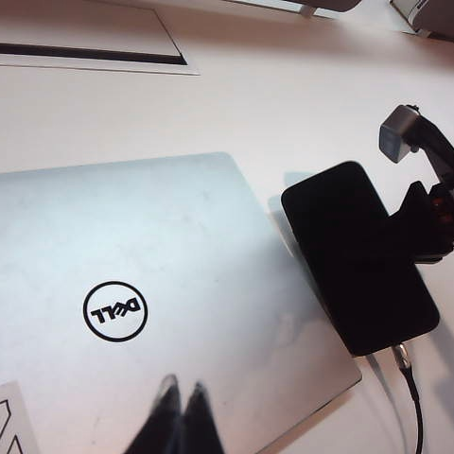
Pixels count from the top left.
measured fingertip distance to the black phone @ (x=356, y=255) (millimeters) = 290
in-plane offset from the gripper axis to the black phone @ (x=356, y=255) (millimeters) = 115 to the right and 115 down
